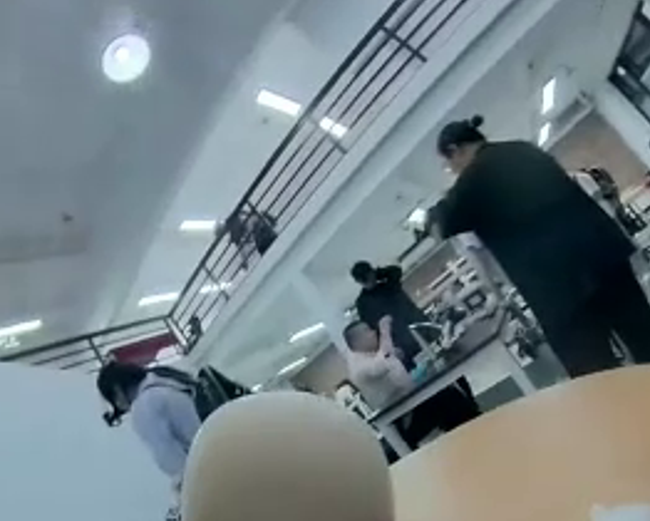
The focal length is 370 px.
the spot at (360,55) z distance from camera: 370.2 cm
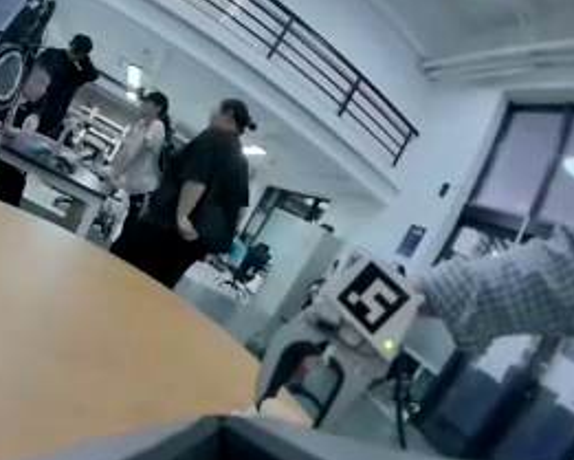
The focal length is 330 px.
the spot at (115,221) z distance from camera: 198.1 cm
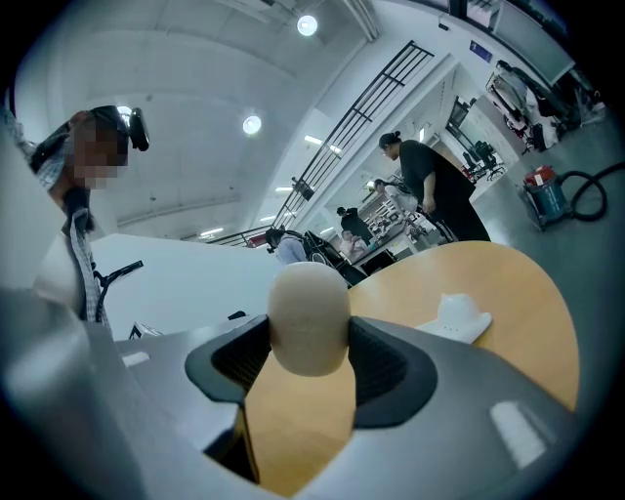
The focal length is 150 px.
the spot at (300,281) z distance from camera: 8.7 cm
